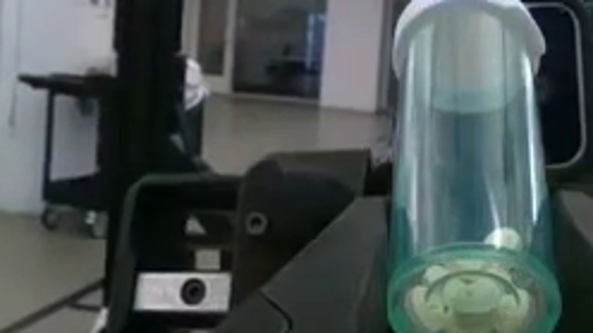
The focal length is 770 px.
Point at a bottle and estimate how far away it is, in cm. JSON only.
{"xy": [472, 223], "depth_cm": 9.4}
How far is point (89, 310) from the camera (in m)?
3.019
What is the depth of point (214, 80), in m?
5.078
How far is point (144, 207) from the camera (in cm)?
19.7
